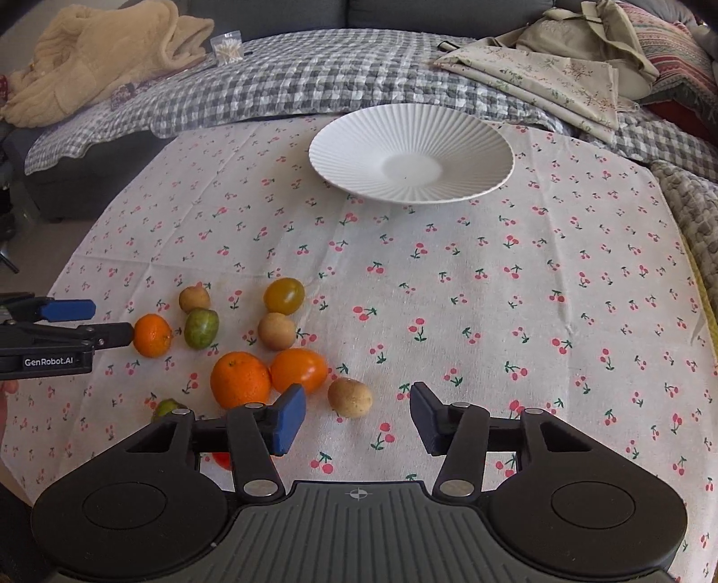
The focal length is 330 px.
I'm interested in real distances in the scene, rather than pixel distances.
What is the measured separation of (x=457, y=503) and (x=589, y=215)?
1.193 feet

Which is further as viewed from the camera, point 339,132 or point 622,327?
point 339,132

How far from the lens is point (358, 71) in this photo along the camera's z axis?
0.43 metres

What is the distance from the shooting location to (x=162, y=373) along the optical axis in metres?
0.24

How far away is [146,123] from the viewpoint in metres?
0.52

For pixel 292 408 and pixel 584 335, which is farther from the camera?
pixel 584 335

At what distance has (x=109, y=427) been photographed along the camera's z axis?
8.44 inches

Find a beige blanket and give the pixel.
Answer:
(103, 50)

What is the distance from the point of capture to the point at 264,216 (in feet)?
1.08

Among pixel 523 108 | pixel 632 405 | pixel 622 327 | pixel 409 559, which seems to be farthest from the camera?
pixel 523 108

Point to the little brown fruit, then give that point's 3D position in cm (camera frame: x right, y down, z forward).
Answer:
(349, 398), at (-0.6, 5.3, 19.8)

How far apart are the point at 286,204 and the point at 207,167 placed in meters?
0.18

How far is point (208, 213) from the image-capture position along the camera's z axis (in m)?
0.35

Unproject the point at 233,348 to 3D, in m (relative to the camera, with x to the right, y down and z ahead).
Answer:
(-0.099, 0.030, 0.247)

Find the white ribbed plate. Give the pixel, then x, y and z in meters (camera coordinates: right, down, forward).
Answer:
[410,154], at (0.059, -0.182, 0.359)

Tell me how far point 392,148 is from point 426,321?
0.23m

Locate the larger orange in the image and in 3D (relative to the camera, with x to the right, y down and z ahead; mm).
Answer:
[241,379], at (-74, 43, 197)

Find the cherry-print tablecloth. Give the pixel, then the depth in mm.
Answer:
(448, 277), 264 mm

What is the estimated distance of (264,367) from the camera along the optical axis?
21.1cm

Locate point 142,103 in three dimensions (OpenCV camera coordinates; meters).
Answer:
(-0.505, -0.479, 0.542)

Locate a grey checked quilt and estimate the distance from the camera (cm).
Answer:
(313, 76), 43.9 cm

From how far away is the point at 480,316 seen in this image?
0.789 ft

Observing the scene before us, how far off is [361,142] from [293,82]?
224 mm
